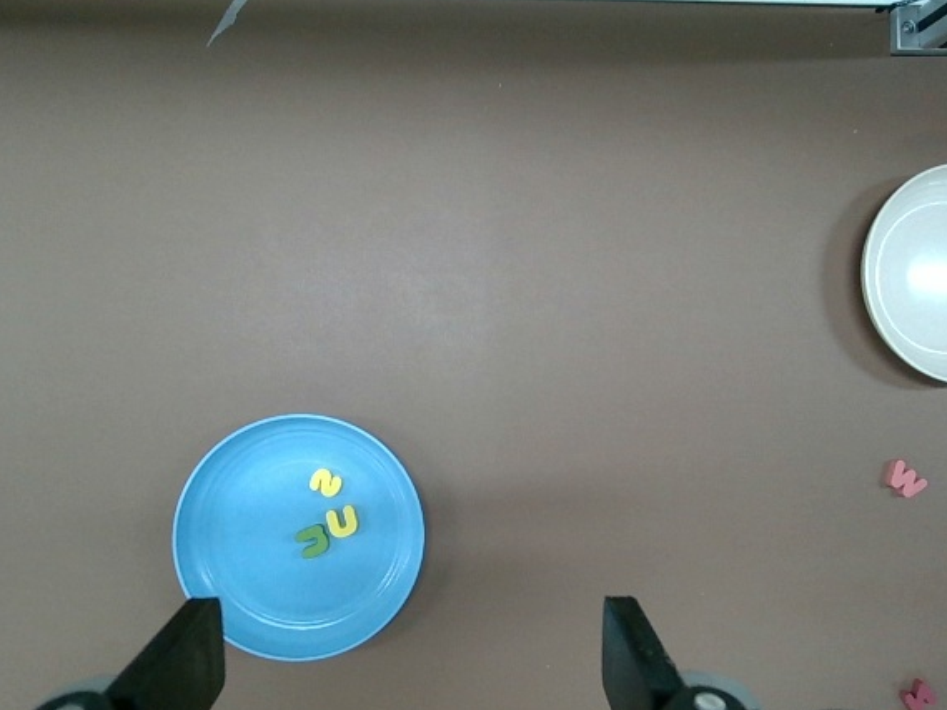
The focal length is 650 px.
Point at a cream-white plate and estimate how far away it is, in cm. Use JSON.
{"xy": [934, 278], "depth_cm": 57.9}
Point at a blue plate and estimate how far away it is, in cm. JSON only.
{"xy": [237, 547], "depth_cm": 52.8}
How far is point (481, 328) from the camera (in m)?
0.553
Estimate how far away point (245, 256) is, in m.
0.539
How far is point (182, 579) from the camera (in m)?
0.506
